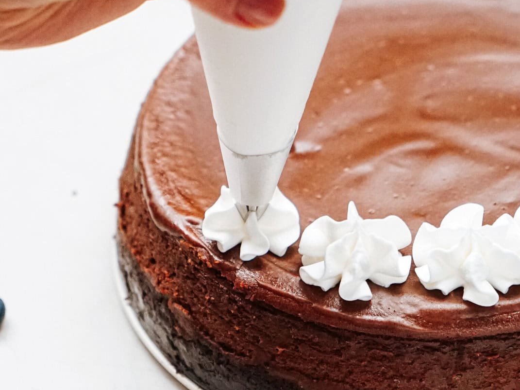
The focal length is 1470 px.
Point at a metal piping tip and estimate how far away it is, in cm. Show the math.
Location: (253, 177)
Edge pixels: (238, 208), (293, 133)
Apparent size = √((293 - 238)² + (208 - 133)²) = 93 px
Physical size ≈ 2.8 cm
Distance = focal length · physical size / apparent size = 1470 · 2.8 / 93 = 44.3 cm
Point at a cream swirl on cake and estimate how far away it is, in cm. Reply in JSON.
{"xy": [472, 255], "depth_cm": 48.8}
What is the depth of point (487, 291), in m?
0.48
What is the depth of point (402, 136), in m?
0.55
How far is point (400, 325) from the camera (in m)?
0.48
